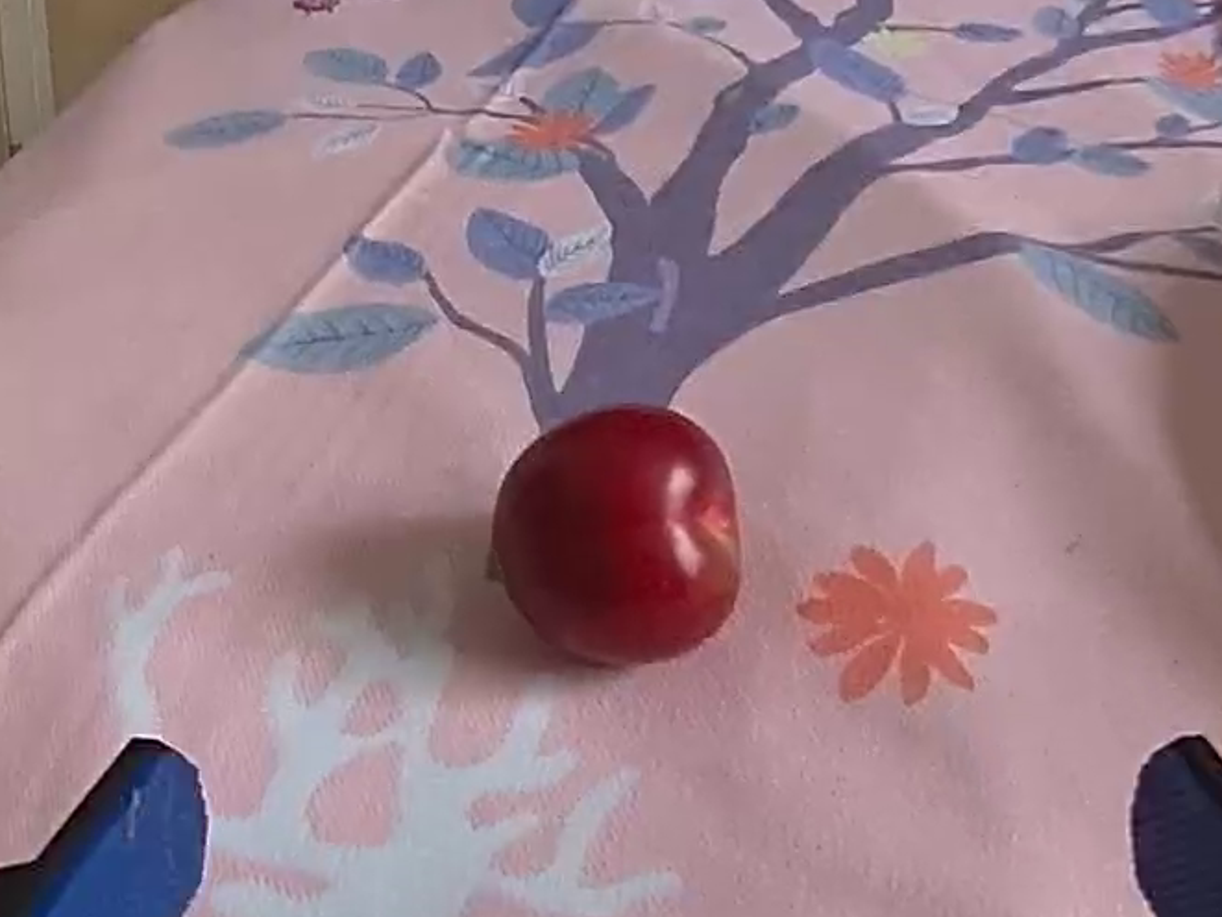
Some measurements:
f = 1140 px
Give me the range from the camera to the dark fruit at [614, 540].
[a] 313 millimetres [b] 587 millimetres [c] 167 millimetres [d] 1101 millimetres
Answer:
[c] 167 millimetres
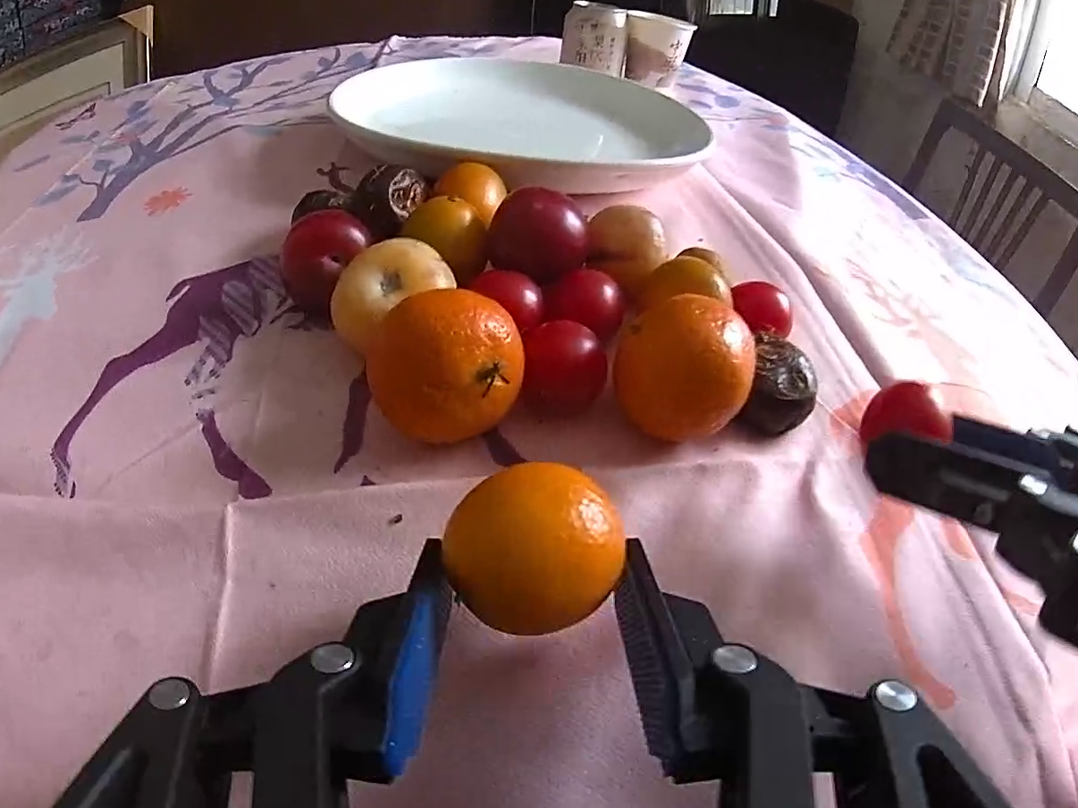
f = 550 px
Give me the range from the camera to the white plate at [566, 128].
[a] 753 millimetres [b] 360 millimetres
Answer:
[b] 360 millimetres
